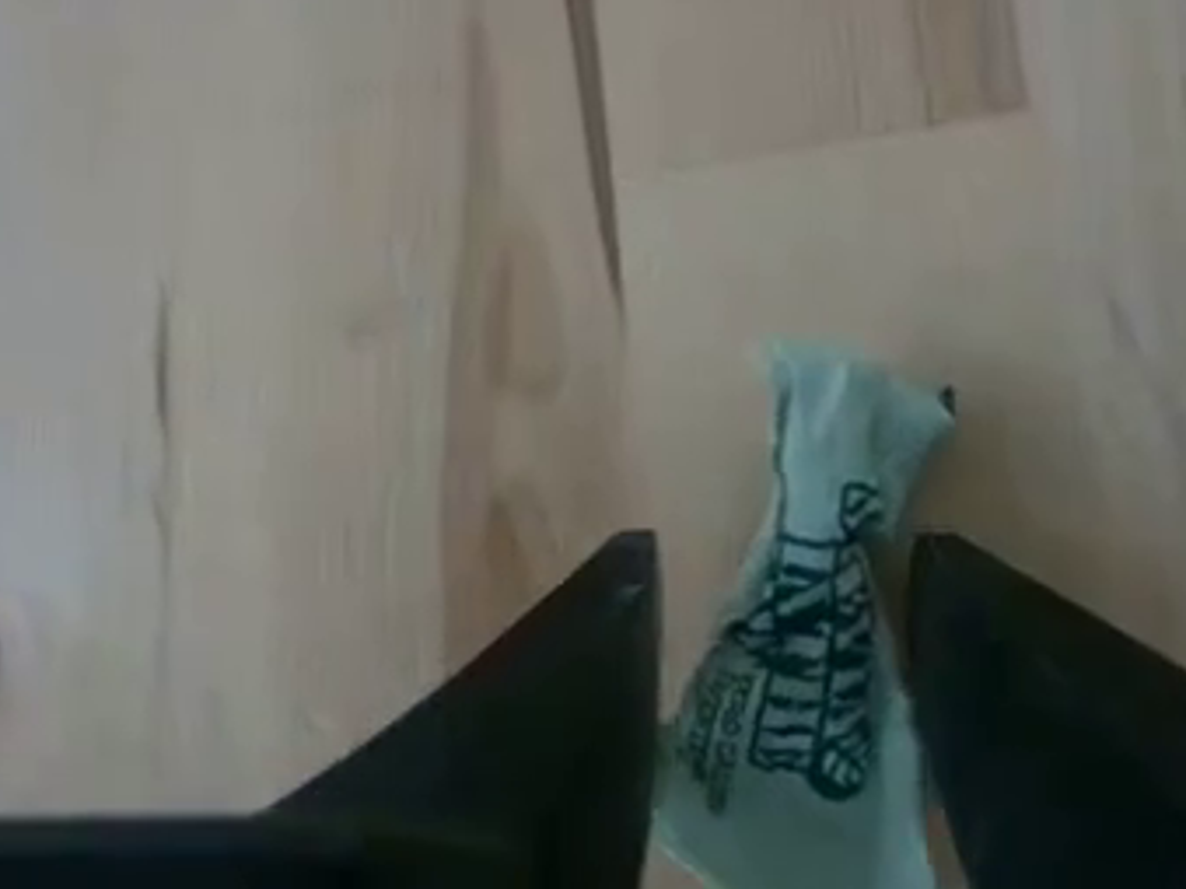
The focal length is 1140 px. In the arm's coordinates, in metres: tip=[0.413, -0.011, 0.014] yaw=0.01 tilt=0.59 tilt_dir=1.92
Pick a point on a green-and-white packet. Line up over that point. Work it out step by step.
Green-and-white packet: at (788, 799)
Going straight down, the gripper lands at: (790, 582)
Offset right in the image ≈ 0.001 m
Offset up in the image ≈ -0.019 m
Image right, in the arm's axes = (cos(yaw), sin(yaw)) = (cos(0.01), sin(0.01)) = (1.000, 0.010)
Image up, in the arm's axes = (-sin(yaw), cos(yaw)) = (-0.010, 1.000)
Move = offset right × image right + offset up × image up = 0.001 × (1.000, 0.010) + (-0.019) × (-0.010, 1.000) = (0.001, -0.019) m
Goal = tip + move = (0.413, -0.011) + (0.001, -0.019) = (0.414, -0.030) m
Length of the move = √(0.001² + (-0.019)²) = 0.019 m
Lined up before moving (within 0.02 m)? 0.019 < 0.02, so yes
